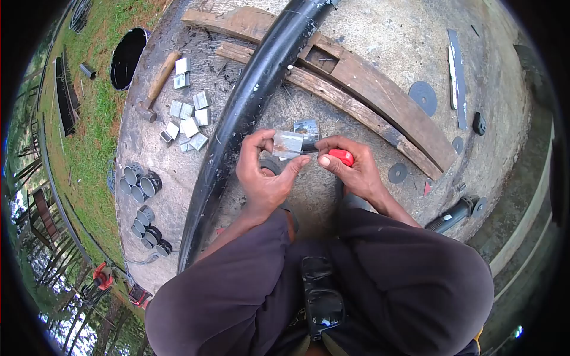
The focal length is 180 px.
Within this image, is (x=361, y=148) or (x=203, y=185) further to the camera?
(x=203, y=185)

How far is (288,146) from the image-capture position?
0.262m

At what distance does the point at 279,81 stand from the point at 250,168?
0.157m

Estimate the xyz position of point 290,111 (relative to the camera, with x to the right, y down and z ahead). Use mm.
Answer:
(13, -156, 393)

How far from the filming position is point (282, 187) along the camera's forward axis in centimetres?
26.2

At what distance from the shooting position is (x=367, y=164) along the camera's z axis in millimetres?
251

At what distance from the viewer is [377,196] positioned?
0.264 meters

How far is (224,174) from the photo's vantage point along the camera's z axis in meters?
0.344

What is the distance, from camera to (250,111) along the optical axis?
28.3cm

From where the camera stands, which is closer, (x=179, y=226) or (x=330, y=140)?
(x=330, y=140)

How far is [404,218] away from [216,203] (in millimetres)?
385

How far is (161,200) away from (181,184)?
0.131 metres

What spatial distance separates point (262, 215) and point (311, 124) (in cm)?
19.7

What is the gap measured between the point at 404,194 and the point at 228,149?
1.566ft

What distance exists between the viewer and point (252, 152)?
237 millimetres

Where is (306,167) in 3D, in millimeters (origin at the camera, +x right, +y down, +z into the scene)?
(52, -32, 447)

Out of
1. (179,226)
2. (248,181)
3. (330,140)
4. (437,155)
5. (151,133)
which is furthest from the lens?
(179,226)

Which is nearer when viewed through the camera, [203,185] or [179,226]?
[203,185]

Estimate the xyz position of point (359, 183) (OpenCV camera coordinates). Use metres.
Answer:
(0.110, 0.005, 0.253)

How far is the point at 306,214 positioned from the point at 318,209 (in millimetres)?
39

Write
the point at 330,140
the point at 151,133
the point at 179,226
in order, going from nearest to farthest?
the point at 330,140 < the point at 151,133 < the point at 179,226

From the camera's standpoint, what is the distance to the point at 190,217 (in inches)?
15.86

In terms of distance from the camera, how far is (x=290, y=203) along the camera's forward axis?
49.2 cm
